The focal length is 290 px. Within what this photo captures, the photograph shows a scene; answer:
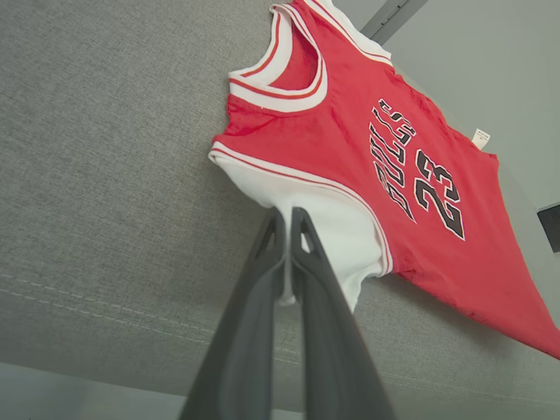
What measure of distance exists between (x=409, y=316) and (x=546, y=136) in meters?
1.033

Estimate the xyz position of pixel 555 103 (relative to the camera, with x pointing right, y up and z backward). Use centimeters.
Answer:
(81.6, 31.6, -80.0)

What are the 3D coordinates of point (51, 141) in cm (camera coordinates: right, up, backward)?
(-12.4, 3.7, -14.9)

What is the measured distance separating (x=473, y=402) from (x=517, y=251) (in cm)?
20.8

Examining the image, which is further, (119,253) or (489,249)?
(489,249)

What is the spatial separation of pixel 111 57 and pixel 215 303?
17.2 cm

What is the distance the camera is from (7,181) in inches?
5.37

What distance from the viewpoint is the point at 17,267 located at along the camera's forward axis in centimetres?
13.5

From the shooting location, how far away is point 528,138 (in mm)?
908

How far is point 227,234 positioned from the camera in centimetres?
18.8

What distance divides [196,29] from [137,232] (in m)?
0.171

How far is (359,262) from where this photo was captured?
177 millimetres

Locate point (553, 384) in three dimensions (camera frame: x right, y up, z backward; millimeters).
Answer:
(381, -243, -379)

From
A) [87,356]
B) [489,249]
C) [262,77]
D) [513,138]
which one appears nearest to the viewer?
[87,356]

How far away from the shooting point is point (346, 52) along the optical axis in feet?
1.090

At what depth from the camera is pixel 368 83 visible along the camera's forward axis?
0.335 metres

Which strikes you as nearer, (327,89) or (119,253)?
(119,253)

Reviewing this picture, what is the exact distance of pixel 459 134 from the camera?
43.4cm

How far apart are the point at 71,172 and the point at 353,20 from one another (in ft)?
2.706

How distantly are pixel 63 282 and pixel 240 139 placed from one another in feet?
0.440

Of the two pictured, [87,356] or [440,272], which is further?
[440,272]

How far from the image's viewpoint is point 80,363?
0.151m

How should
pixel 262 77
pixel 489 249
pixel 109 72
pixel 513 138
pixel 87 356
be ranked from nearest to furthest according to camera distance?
pixel 87 356
pixel 109 72
pixel 262 77
pixel 489 249
pixel 513 138
